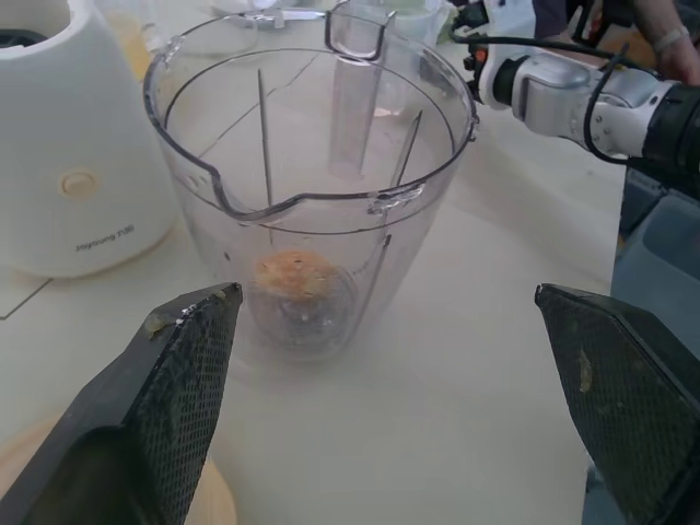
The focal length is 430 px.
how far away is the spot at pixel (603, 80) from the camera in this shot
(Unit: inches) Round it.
13
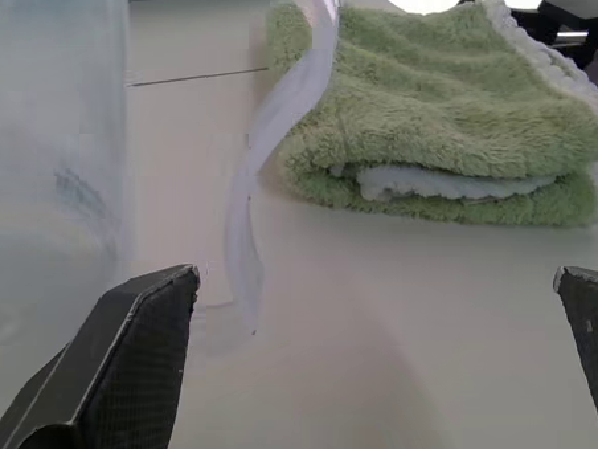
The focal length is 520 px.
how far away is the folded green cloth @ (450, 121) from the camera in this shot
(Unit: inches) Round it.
8
